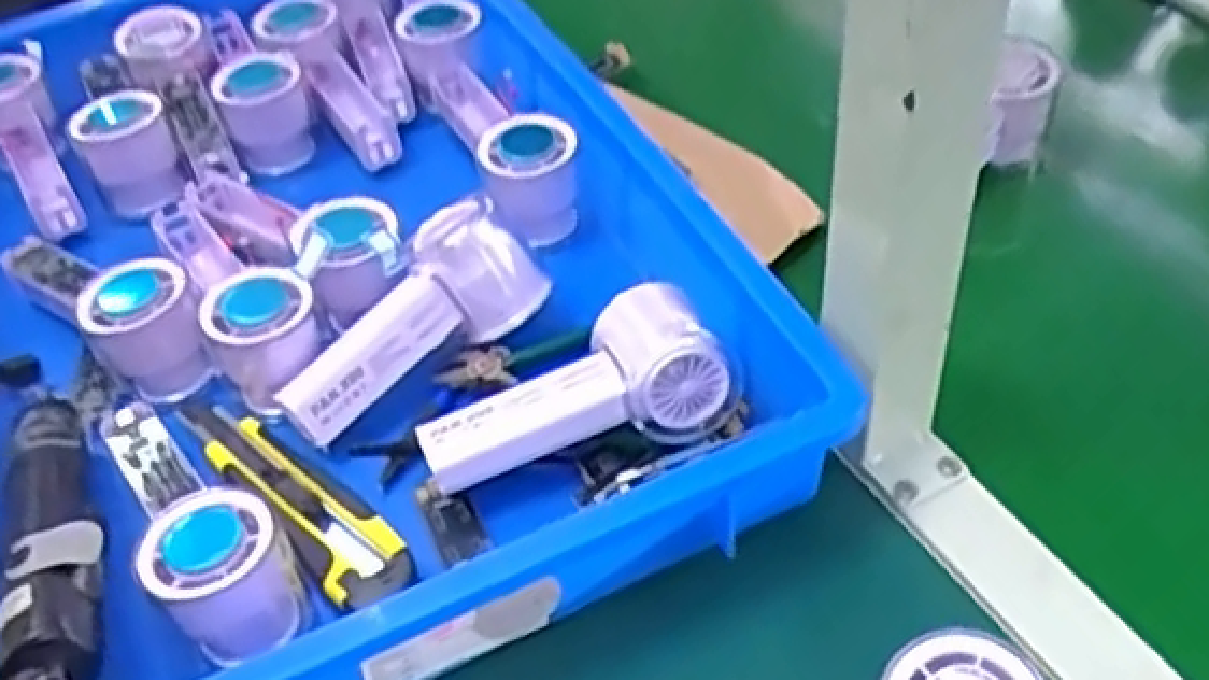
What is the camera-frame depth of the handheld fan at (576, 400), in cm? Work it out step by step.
Opposite edges: (415, 430), (727, 362)
Actual size across the line of sight ≈ 14.6 cm
Apparent size = √((727 − 415)² + (430 − 362)²) = 319 px
Focal length ≈ 1210 px
Distance from the camera = focal length × actual size / apparent size = 1210 × 14.6 / 319 = 55.4 cm
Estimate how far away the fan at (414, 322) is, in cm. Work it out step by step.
Opposite edges: (290, 420), (517, 240)
Actual size across the line of sight ≈ 14.2 cm
Apparent size = √((517 − 290)² + (420 − 240)²) = 290 px
Distance from the camera = focal length × actual size / apparent size = 1210 × 14.2 / 290 = 59.2 cm
